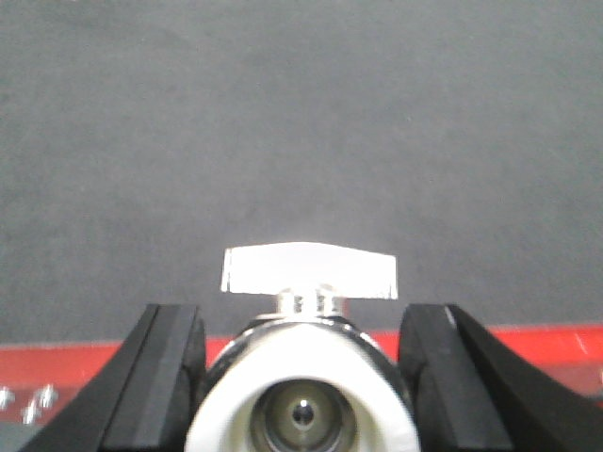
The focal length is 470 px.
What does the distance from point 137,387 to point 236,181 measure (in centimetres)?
44.0

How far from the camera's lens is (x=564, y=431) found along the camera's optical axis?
0.07 metres

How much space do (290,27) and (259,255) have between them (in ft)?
2.08

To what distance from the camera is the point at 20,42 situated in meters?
0.67

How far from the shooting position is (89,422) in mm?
73

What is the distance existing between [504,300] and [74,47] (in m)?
0.64

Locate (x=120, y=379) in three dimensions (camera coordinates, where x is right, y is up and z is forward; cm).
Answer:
(-3.2, -3.0, 8.4)

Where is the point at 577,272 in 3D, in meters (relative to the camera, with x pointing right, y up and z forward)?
(0.266, -0.060, 0.452)

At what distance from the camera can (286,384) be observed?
103 millimetres

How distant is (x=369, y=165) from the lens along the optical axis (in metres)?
0.55

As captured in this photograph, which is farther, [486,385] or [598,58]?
[598,58]

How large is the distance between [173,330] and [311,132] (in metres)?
0.49

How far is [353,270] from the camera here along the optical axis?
16.0 cm

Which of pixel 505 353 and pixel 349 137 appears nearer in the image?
pixel 505 353

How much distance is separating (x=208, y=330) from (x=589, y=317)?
12.72 inches

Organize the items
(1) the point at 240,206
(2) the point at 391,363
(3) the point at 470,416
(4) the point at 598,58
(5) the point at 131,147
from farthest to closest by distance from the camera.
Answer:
1. (4) the point at 598,58
2. (5) the point at 131,147
3. (1) the point at 240,206
4. (2) the point at 391,363
5. (3) the point at 470,416

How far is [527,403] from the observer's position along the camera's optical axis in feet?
0.24

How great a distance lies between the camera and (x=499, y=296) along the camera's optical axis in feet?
1.44

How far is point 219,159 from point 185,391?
0.46m

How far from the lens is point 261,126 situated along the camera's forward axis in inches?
22.49

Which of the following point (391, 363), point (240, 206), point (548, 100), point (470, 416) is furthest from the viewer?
point (548, 100)

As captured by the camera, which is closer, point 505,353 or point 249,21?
point 505,353

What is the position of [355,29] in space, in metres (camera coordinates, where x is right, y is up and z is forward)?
(0.083, 0.274, 0.707)
